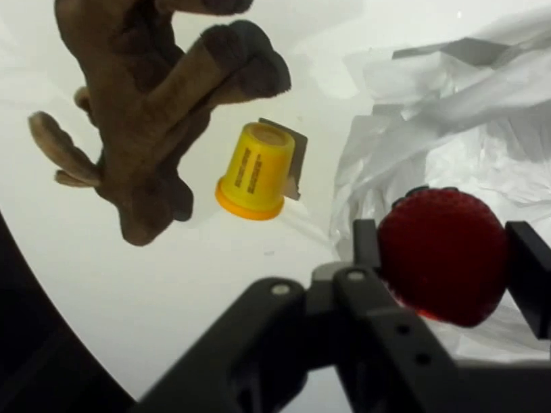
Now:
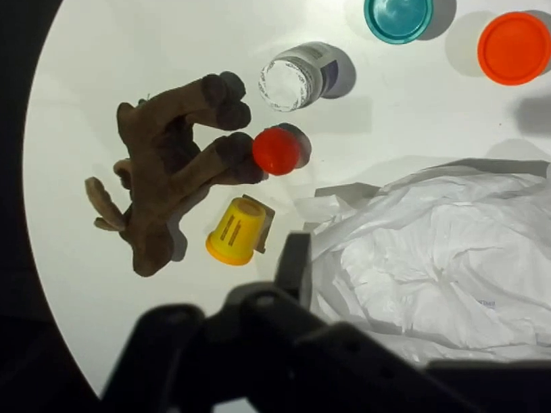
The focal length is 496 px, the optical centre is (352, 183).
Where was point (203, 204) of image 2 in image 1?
[206, 137]
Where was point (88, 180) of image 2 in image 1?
[32, 117]
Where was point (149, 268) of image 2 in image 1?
[144, 233]
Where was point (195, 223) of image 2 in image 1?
[198, 167]
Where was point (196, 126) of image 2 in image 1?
[176, 18]
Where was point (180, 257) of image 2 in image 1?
[186, 216]
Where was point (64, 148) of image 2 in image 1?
[8, 81]
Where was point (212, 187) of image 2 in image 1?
[214, 110]
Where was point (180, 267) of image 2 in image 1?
[187, 228]
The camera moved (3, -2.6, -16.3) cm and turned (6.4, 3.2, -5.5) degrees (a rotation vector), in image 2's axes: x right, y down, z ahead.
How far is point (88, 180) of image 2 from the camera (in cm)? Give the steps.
In image 1: (32, 117)
Lens distortion: small
Corrected for the turn = (32, 117) rotated by (-6.4, -3.2, 5.5) degrees = (1, 139)
Disparity in x = 1 - 88 = -87 px
Pixels from centre = 1 - 352 = -351 px
Depth = (focal length * move right - pixels from centre * move ahead) / disparity = (496 * 3 - (-351) * (-16.3)) / (-87) = (1488 - 5721.3) / (-87) = -4233.3 / (-87) = 48.7 cm
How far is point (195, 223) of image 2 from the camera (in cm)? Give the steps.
In image 1: (198, 167)
Lens distortion: small
Corrected for the turn = (198, 167) rotated by (-6.4, -3.2, 5.5) degrees = (167, 206)
Disparity in x = 167 - 195 = -28 px
Pixels from centre = 167 - 352 = -185 px
Depth = (focal length * move right - pixels from centre * move ahead) / disparity = (496 * 3 - (-185) * (-16.3)) / (-28) = (1488 - 3015.5) / (-28) = -1527.5 / (-28) = 54.6 cm
